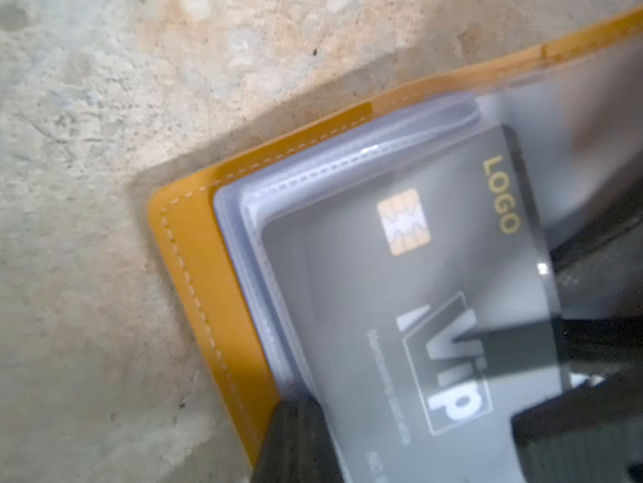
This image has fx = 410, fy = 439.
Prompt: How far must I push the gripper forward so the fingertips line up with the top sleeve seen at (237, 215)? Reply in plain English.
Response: The along-axis distance from the fingertips to the top sleeve seen at (237, 215) works out to 0.009 m.

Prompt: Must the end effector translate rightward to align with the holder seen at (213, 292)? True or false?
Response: False

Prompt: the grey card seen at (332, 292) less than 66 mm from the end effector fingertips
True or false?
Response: True

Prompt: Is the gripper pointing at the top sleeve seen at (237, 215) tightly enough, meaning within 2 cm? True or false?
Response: False

